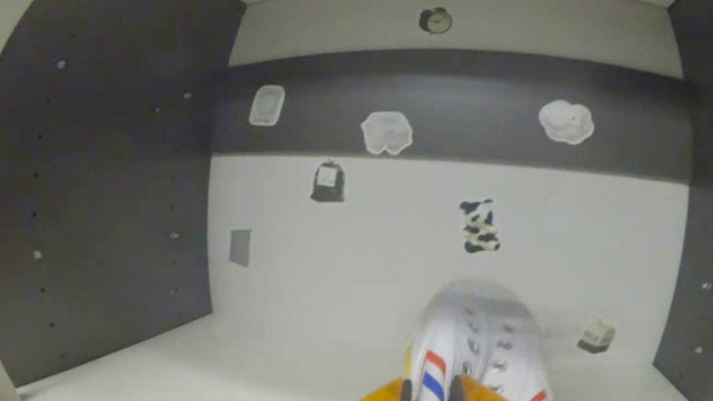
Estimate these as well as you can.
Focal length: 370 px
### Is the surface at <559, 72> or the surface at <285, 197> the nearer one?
surface at <559, 72>

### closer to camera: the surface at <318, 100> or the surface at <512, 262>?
surface at <512, 262>

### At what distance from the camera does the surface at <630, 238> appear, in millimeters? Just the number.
235

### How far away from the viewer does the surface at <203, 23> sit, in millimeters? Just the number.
315

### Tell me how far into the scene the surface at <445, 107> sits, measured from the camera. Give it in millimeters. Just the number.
287

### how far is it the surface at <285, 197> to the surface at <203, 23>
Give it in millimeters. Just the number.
236

